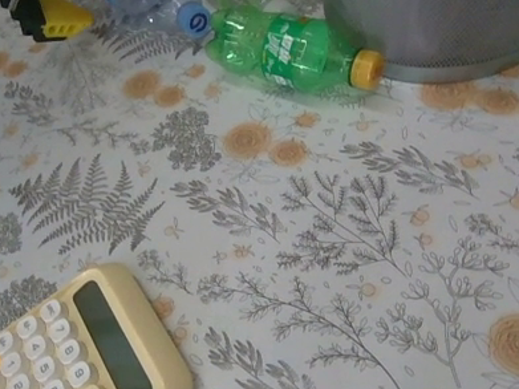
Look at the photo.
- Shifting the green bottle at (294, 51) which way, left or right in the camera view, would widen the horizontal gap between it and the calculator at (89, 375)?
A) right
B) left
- A)
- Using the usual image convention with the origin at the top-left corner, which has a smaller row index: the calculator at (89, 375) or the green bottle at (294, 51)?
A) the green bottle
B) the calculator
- A)
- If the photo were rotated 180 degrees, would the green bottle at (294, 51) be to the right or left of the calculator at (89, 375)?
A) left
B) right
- A)
